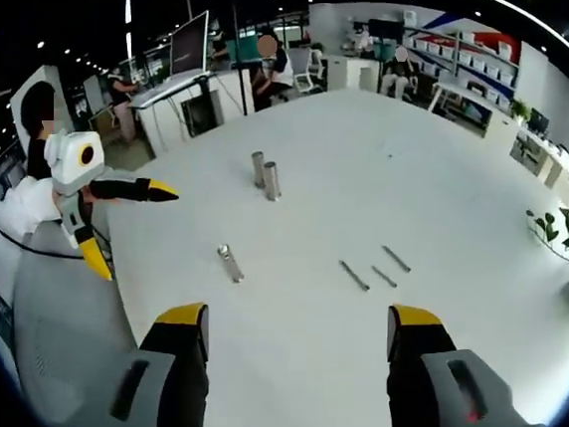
From the lens, the surface at 289,224 is about 0.313 m away.
Seen from the camera, of the surface at 329,102 and the surface at 380,185 the further one is the surface at 329,102.
The nearer to the camera, of the surface at 466,169 and the surface at 260,381, is the surface at 260,381.
From the viewpoint of this photo, the surface at 244,263 is 0.270 m away.
The 3D distance between the surface at 380,185 and the surface at 289,224 comes to 0.190 m.
